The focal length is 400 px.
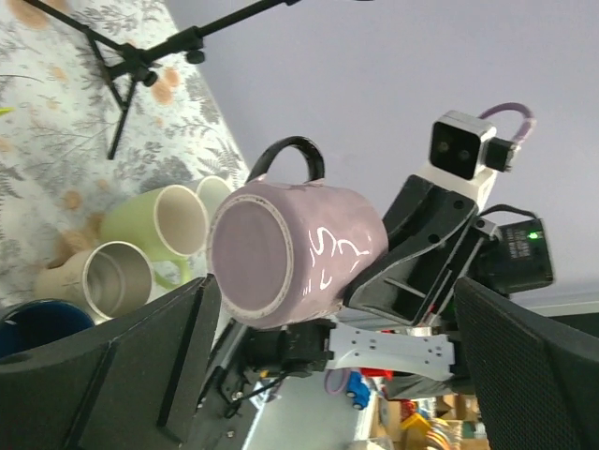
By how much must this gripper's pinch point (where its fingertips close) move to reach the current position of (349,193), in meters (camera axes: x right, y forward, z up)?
(0.021, 0.119, 0.041)

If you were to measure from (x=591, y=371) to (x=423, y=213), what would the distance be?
23.5cm

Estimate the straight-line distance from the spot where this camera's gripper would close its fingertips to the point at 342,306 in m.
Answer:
0.105

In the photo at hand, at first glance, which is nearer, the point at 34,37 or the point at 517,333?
the point at 517,333

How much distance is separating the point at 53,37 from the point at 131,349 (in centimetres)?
52.4

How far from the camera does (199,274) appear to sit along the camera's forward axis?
620 mm

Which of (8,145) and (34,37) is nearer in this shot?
(8,145)

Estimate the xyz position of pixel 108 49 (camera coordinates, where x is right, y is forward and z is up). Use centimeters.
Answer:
(-24.2, 53.9, 22.4)

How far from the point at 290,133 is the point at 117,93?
0.343m

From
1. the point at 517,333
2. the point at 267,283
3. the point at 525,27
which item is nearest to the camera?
the point at 517,333

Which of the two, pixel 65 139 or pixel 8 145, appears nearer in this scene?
pixel 8 145

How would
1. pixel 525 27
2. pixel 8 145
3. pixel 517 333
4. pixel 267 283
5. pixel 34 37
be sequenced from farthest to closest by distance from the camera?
pixel 525 27 > pixel 34 37 > pixel 8 145 > pixel 267 283 > pixel 517 333

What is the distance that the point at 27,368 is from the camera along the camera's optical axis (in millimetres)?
65

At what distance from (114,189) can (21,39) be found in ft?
0.583

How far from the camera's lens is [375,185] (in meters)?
0.800

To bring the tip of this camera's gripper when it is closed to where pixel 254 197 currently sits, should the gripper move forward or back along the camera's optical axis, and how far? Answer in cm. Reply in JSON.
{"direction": "forward", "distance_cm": 7.2}

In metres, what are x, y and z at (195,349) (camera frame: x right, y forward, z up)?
(-0.031, 0.125, -0.038)

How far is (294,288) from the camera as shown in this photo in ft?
0.684

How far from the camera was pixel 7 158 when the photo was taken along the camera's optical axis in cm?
42.0

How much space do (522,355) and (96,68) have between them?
58.3 cm

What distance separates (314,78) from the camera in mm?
716

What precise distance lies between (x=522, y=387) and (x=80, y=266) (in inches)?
15.19

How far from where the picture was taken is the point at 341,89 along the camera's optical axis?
713 millimetres

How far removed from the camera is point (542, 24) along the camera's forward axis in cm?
56.1

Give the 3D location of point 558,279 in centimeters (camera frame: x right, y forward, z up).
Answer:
(54.1, 78.5, -11.5)

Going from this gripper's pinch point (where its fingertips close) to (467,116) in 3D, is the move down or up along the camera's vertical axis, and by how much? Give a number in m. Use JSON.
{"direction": "up", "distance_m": 0.103}

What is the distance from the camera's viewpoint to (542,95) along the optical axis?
0.613 meters
